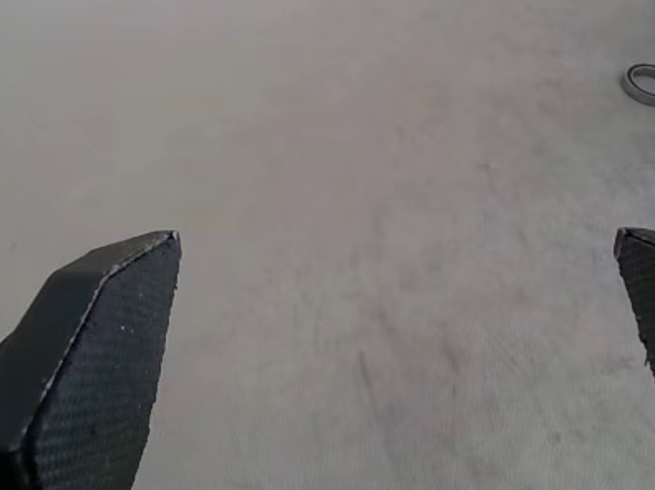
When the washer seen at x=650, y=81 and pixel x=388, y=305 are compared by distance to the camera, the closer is pixel x=388, y=305.
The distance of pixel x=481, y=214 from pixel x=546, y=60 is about 3 inches.
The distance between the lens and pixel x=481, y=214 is 7 inches.
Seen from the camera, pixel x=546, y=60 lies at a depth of 9 inches.
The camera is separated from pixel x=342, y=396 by 6 inches.
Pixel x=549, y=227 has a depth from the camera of 7 inches.
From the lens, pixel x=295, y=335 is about 6 inches away.
